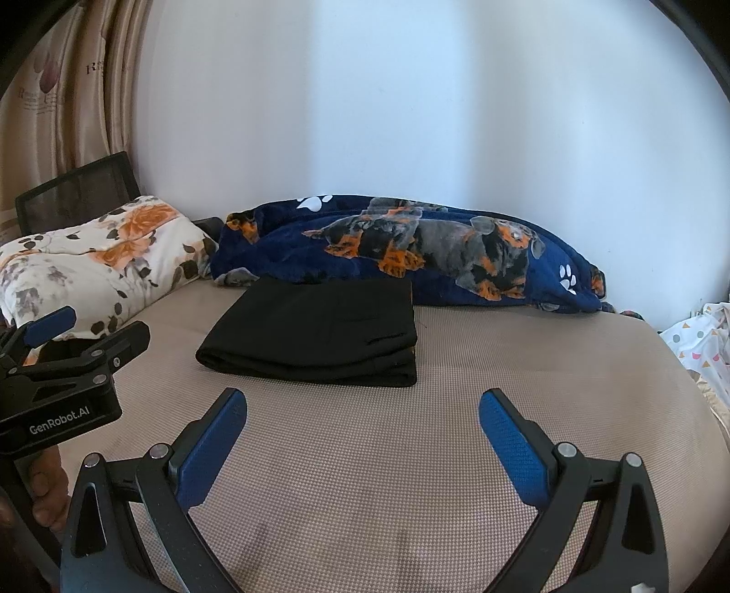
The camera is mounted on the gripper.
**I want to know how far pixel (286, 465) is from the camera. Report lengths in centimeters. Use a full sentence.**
From the lens, pixel (286, 465) is about 23.4 cm away.

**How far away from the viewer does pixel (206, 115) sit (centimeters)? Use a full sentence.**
In camera coordinates, pixel (206, 115) has a depth of 55.1 cm.

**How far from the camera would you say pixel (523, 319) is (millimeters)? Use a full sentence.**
Measured from the camera, pixel (523, 319) is 456 mm away.

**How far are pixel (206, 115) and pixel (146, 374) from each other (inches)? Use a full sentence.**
Taking depth into account, pixel (206, 115) and pixel (146, 374) are 27.1 in apart.

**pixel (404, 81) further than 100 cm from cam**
No

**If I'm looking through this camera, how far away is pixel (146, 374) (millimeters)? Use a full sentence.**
The distance between the lens and pixel (146, 374) is 316 mm.

